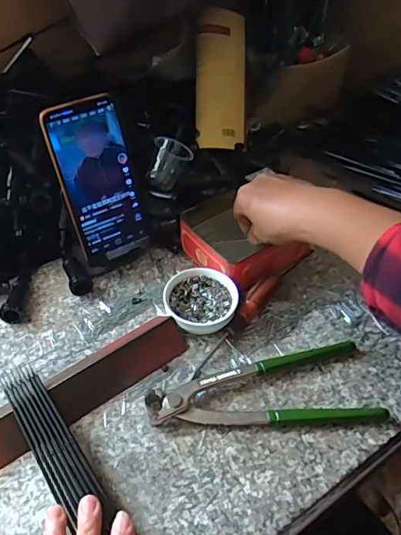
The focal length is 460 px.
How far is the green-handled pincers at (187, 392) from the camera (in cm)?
40.4
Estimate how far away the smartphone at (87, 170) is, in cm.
47.5
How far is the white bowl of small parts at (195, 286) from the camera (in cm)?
46.2
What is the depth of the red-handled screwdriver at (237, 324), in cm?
44.8
